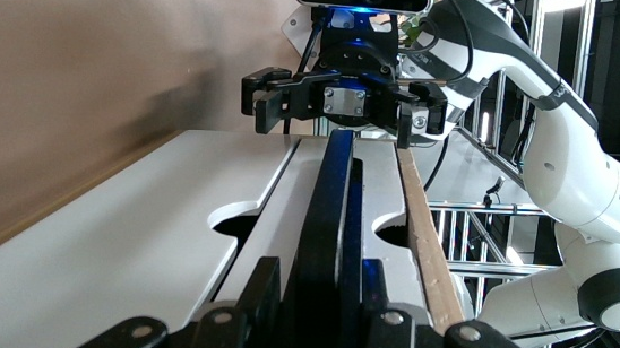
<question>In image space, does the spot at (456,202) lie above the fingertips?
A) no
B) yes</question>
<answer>B) yes</answer>
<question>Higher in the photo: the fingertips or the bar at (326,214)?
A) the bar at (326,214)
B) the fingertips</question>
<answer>A) the bar at (326,214)</answer>
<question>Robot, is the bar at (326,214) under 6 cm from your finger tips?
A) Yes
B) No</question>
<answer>A) Yes</answer>
